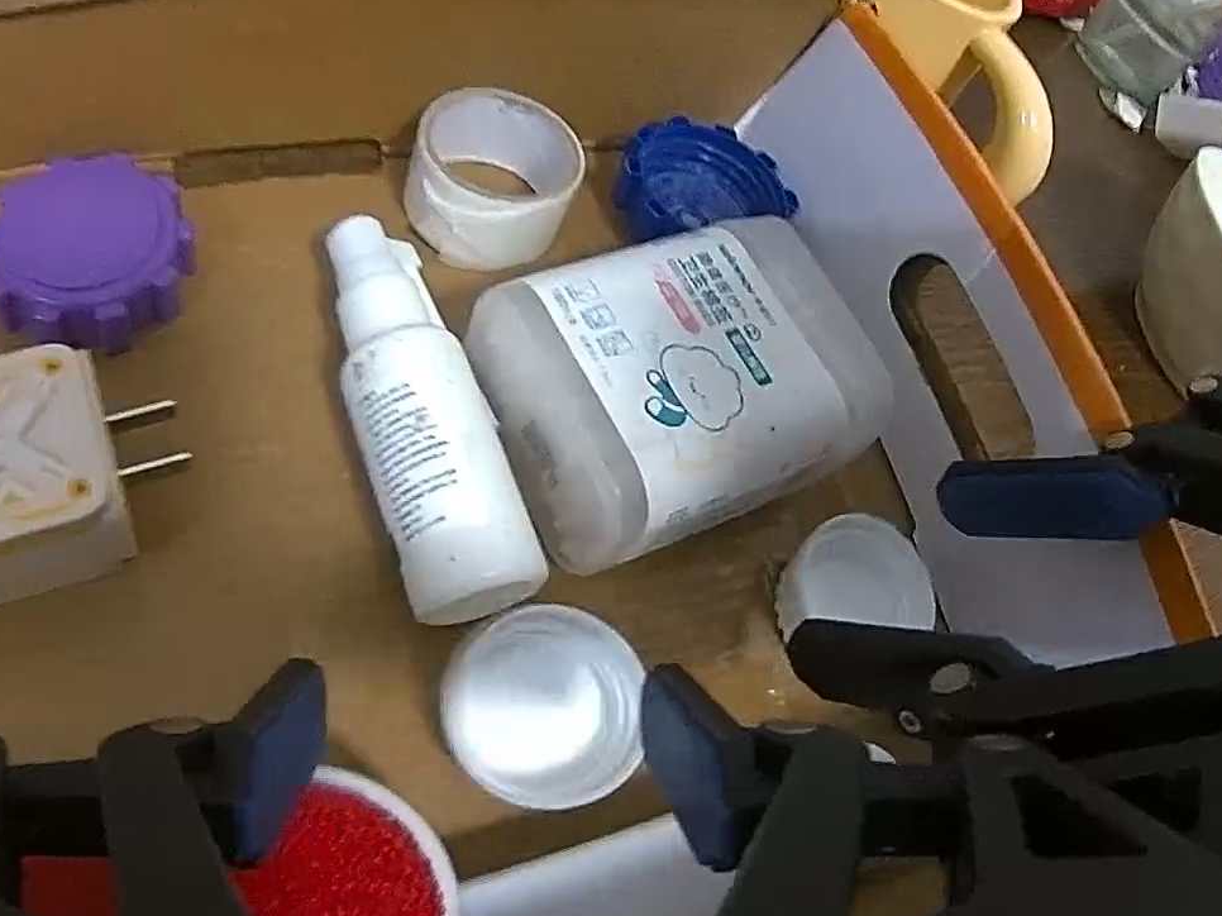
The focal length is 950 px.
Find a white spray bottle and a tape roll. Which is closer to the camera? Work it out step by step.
White spray bottle: pixel (421, 420), depth ≈ 19.5 cm
Tape roll: pixel (491, 175), depth ≈ 25.1 cm
Depths: 19.5 < 25.1
Answer: white spray bottle
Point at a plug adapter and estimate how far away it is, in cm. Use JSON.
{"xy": [5, 476], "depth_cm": 15.9}
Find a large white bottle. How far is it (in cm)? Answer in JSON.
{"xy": [681, 394], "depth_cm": 19.2}
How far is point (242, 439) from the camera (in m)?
0.211
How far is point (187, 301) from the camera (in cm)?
22.3
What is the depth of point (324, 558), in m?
0.203
